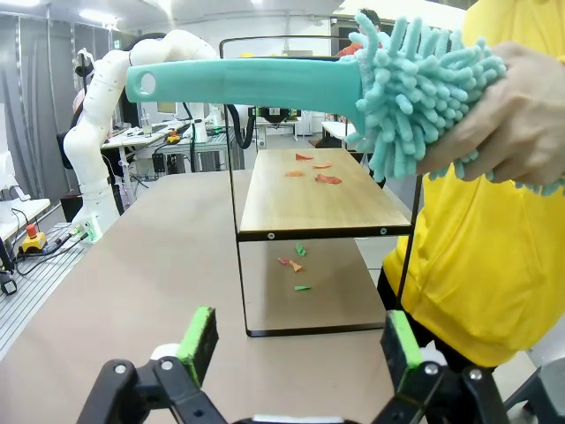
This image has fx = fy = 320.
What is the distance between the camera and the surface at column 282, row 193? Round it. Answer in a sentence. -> Relative to the camera, the surface at column 282, row 193 sits at a depth of 42 cm.
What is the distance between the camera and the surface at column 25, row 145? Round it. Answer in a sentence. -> Relative to the camera, the surface at column 25, row 145 sits at a depth of 252 cm.
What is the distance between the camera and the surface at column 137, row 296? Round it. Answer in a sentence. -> Relative to the camera, the surface at column 137, row 296 sits at a depth of 54 cm.
